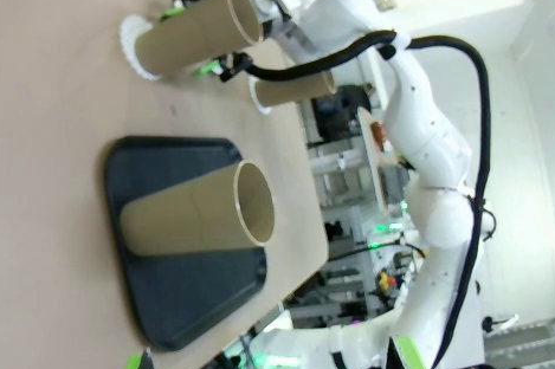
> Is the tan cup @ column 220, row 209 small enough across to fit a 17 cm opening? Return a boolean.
true
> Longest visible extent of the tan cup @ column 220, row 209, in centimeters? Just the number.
16.7
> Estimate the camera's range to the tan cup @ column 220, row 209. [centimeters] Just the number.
39.2
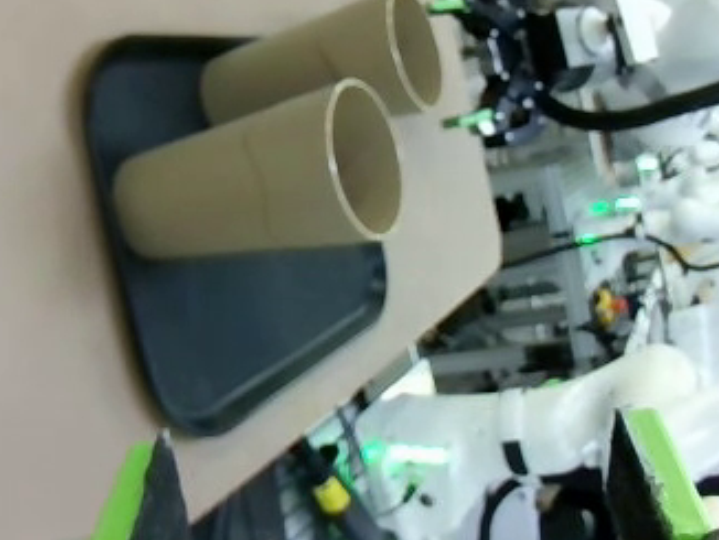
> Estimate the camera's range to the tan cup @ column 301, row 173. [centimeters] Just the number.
39.1
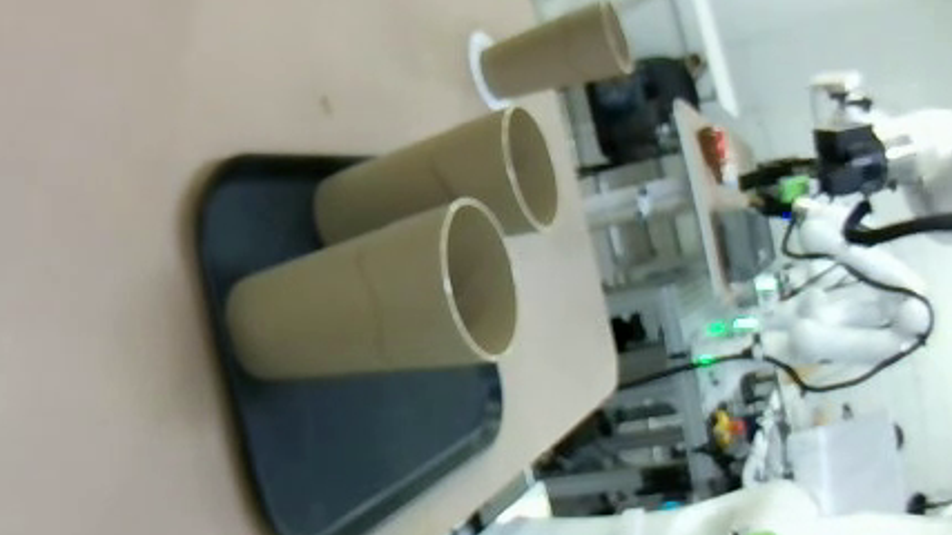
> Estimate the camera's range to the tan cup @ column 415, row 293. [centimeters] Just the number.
39.2
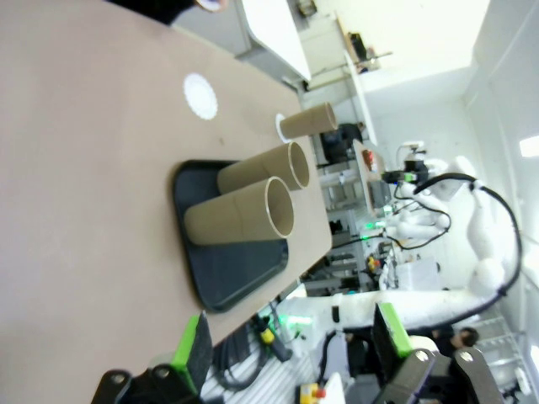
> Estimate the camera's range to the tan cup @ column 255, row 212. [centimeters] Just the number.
39.1
